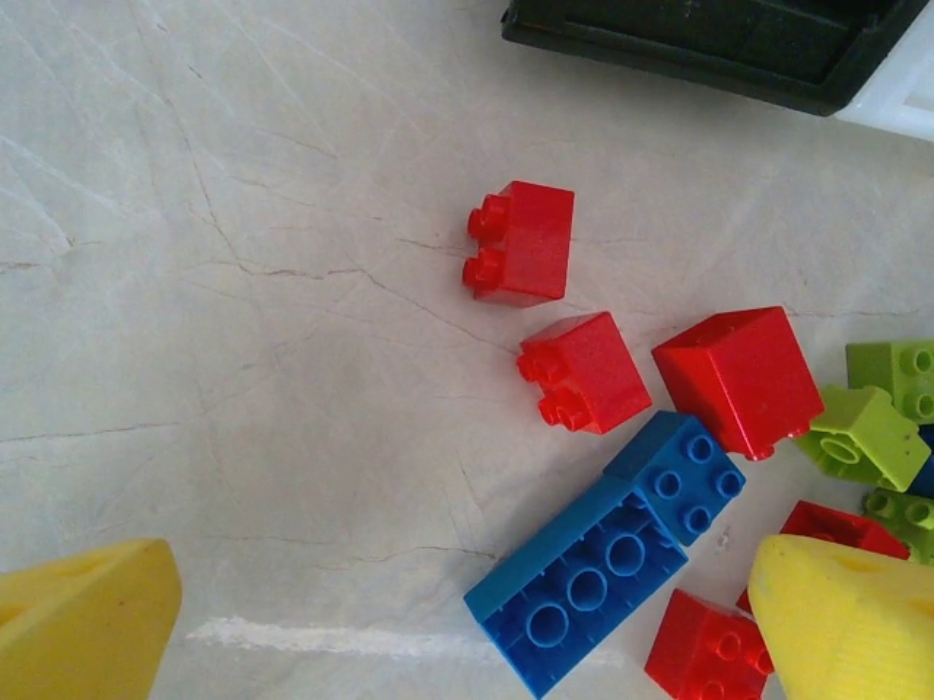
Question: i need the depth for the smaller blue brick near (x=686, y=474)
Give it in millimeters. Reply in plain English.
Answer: The distance from the camera to the smaller blue brick near (x=686, y=474) is 185 mm.

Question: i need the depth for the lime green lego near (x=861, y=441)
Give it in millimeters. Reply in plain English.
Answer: The distance from the camera to the lime green lego near (x=861, y=441) is 188 mm.

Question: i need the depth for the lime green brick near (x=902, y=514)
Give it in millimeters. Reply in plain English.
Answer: The distance from the camera to the lime green brick near (x=902, y=514) is 212 mm.

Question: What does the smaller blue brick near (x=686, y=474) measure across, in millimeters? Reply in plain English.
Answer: Side to side, the width of the smaller blue brick near (x=686, y=474) is about 35 mm.

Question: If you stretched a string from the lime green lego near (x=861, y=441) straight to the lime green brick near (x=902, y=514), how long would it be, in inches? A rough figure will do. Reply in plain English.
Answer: A straight line from the lime green lego near (x=861, y=441) to the lime green brick near (x=902, y=514) would be 2 in long.

